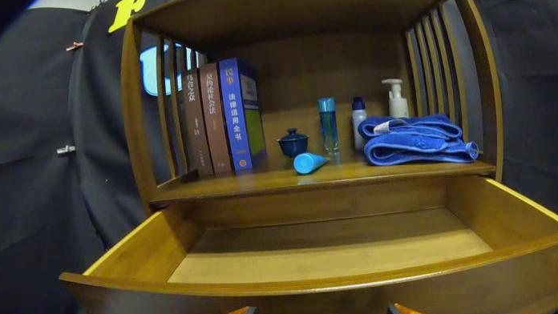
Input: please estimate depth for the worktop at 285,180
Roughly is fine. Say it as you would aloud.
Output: thirty-seven centimetres
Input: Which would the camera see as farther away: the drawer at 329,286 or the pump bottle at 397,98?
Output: the pump bottle
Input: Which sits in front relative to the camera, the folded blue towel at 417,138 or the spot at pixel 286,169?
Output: the folded blue towel at 417,138
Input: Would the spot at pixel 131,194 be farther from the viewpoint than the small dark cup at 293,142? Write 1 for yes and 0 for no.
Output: 1
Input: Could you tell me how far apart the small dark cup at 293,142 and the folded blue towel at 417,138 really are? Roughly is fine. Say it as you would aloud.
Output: twenty-eight centimetres
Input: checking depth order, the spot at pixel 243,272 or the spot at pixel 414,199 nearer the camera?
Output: the spot at pixel 243,272
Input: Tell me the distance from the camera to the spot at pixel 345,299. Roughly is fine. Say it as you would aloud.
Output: twelve centimetres
